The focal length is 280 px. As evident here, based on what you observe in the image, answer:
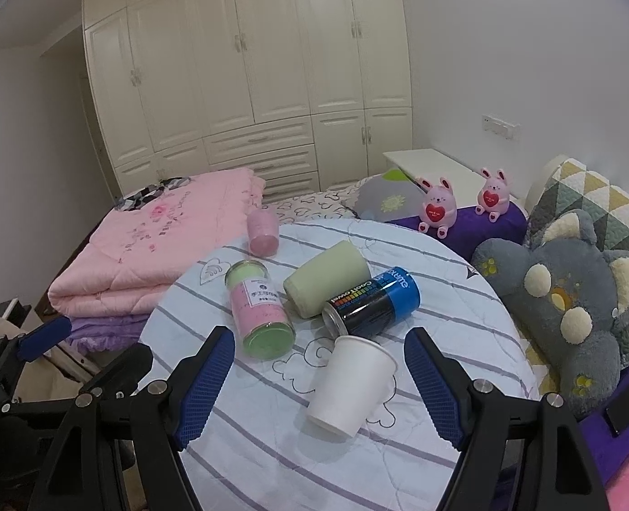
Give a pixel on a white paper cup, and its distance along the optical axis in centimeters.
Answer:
(351, 386), 22.8 centimeters

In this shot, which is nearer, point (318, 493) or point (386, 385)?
point (318, 493)

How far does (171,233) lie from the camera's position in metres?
0.974

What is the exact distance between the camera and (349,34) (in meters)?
1.467

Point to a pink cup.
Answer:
(263, 232)

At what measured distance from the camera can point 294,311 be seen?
386mm

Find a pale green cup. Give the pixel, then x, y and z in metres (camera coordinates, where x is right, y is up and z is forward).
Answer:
(328, 280), at (0.017, -0.031, 0.352)

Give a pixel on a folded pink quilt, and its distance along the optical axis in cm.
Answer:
(156, 248), 89.6 cm

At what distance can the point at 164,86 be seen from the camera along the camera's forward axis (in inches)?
57.66

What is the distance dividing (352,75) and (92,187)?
10.203 ft

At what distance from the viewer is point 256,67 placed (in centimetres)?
153.3

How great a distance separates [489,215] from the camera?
75.5 centimetres

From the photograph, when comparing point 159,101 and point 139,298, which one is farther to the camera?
point 159,101

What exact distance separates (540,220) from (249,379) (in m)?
0.942

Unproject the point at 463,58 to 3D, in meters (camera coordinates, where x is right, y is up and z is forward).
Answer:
(0.802, 1.075, 1.070)

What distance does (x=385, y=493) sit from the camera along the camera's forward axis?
0.583 ft

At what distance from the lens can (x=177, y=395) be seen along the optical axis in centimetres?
7.2

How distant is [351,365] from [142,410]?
0.204m

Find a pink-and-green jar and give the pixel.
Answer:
(260, 311)

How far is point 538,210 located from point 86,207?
12.528ft

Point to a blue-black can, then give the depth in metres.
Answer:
(373, 307), 0.306 metres

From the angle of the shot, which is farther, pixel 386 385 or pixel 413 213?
pixel 413 213

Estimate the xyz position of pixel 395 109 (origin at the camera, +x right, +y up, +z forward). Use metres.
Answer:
(0.604, 1.103, 1.834)
